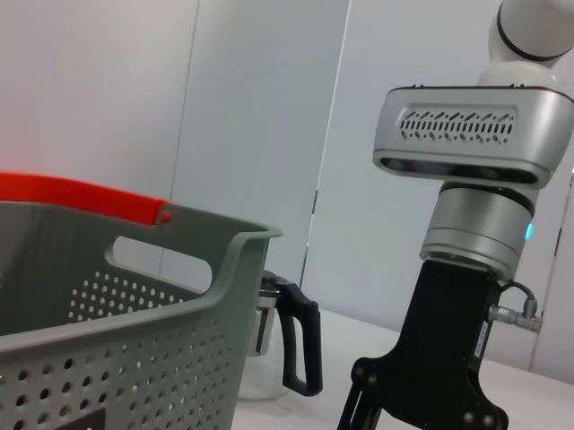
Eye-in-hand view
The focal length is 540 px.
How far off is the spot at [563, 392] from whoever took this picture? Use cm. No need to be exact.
About 74 centimeters
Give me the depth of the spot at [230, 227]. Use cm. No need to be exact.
About 40 centimeters
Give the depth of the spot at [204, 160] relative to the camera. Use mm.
About 689 millimeters
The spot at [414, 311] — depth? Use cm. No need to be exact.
About 35 centimeters
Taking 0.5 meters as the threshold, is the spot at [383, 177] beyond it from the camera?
Yes
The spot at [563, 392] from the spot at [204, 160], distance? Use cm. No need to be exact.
About 57 centimeters
